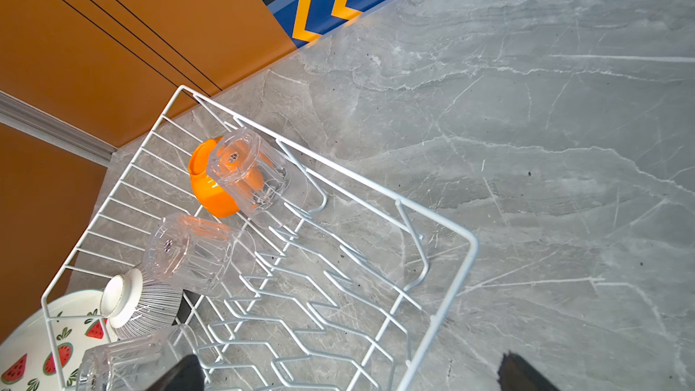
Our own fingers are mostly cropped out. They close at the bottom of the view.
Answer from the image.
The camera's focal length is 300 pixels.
tool tip to the orange bowl near (210, 194) along axis (mm) = 295
L/R of the orange bowl near (210, 194) w.r.t. gripper = left
